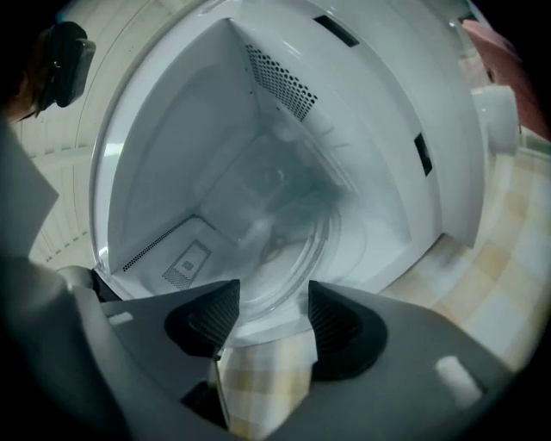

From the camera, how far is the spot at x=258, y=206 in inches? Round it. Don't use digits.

Thirteen inches.

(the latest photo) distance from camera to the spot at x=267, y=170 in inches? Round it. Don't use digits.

Eleven inches.

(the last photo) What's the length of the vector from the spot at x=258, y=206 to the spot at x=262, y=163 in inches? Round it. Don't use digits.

Four inches.

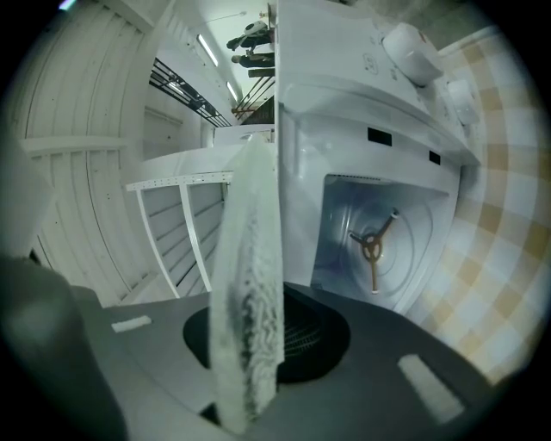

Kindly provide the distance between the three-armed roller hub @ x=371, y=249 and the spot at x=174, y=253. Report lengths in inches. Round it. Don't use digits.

Fifty-three inches.

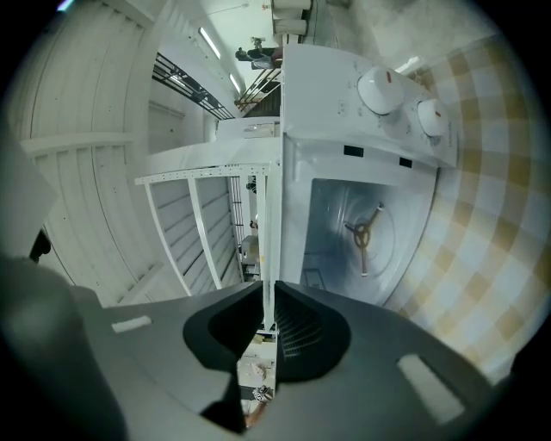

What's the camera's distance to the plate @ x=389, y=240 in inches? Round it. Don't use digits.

Eight inches.

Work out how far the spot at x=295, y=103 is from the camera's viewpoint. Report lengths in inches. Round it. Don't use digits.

Three inches.

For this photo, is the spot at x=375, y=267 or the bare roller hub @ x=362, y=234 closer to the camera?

The spot at x=375, y=267.

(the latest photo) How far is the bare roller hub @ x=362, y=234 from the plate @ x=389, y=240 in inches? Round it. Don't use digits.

Four inches.

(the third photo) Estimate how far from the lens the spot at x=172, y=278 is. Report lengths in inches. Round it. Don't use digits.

Seventy-one inches.

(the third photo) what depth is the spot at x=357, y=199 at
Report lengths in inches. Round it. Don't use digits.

Twelve inches.

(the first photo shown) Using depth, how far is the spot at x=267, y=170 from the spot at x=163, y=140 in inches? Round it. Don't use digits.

Eight inches.

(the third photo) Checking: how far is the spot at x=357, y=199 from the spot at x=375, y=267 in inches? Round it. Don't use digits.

Seven inches.

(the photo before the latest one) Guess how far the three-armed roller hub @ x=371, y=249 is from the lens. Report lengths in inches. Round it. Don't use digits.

Nine inches.

